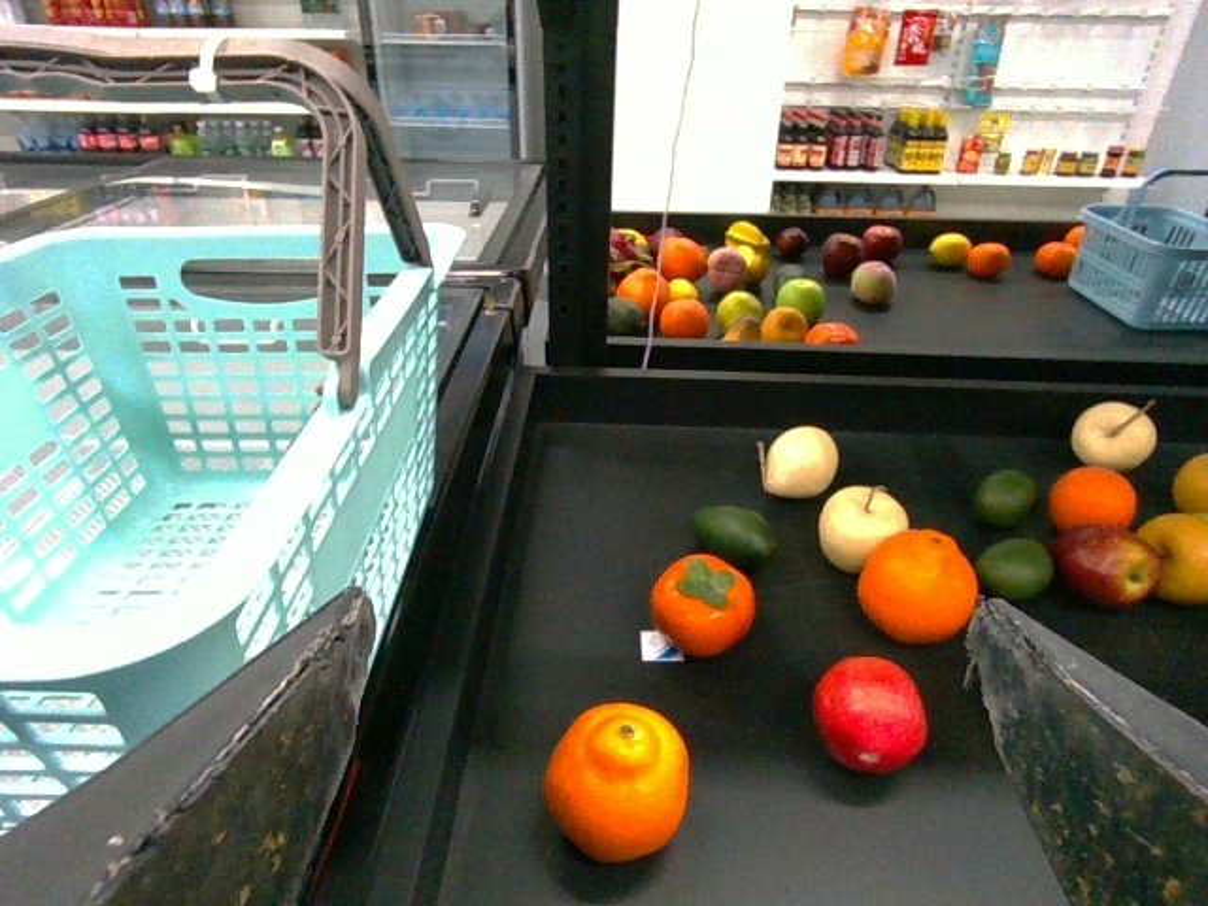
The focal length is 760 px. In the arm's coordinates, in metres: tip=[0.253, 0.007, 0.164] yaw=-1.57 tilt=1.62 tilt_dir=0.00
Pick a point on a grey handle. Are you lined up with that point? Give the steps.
Grey handle: pixel (342, 227)
Going straight down, the gripper lands: below the picture
Gap right in the picture ≈ -0.102 m
Gap up in the picture ≈ 0.192 m
Picture right, in the arm's axes = (cos(yaw), sin(yaw)) = (cos(-1.57), sin(-1.57)) = (0.001, -1.000)
Picture up, in the arm's axes = (-sin(yaw), cos(yaw)) = (1.000, 0.001)
Move = gap right × picture right + gap up × picture up = -0.102 × (0.001, -1.000) + 0.192 × (1.000, 0.001) = (0.192, 0.102) m
Target = tip + move = (0.253, 0.007) + (0.192, 0.102) = (0.445, 0.109) m
Distance to move = √(0.192² + 0.102²) = 0.217 m
Lined up (within 0.02 m)? 0.217 ≥ 0.02, so no
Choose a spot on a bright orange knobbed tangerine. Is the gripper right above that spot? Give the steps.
Bright orange knobbed tangerine: pixel (616, 782)
Going straight down, the gripper lands: below the picture
Gap right in the picture ≈ 0.007 m
Gap up in the picture ≈ 0.233 m
Picture right, in the arm's axes = (cos(yaw), sin(yaw)) = (cos(-1.57), sin(-1.57)) = (0.001, -1.000)
Picture up, in the arm's axes = (-sin(yaw), cos(yaw)) = (1.000, 0.001)
Move = gap right × picture right + gap up × picture up = 0.007 × (0.001, -1.000) + 0.233 × (1.000, 0.001) = (0.233, -0.007) m
Target = tip + move = (0.253, 0.007) + (0.233, -0.007) = (0.486, 0.000) m
Distance to move = √(0.233² + (-0.007)²) = 0.233 m
Lined up (within 0.02 m)? 0.233 ≥ 0.02, so no
